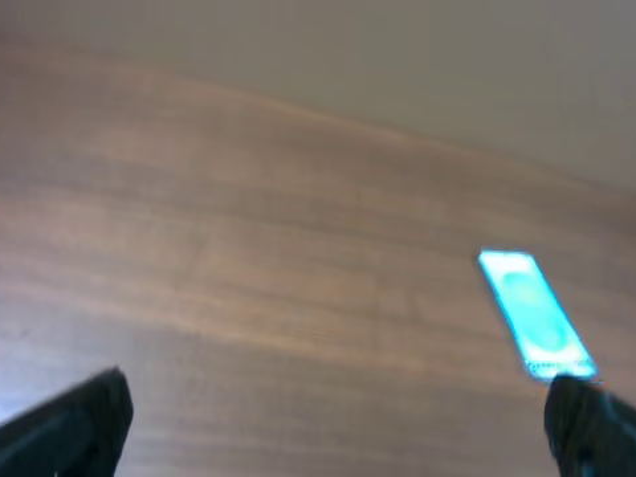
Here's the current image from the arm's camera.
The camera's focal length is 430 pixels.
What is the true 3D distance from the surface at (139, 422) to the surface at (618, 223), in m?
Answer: approx 0.617 metres
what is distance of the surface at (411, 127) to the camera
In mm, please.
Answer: 606 millimetres, roughly.
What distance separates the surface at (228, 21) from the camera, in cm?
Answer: 52.9 centimetres from the camera.
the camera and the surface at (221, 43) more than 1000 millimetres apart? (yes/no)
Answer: no
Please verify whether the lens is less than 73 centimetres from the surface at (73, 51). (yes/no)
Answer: yes
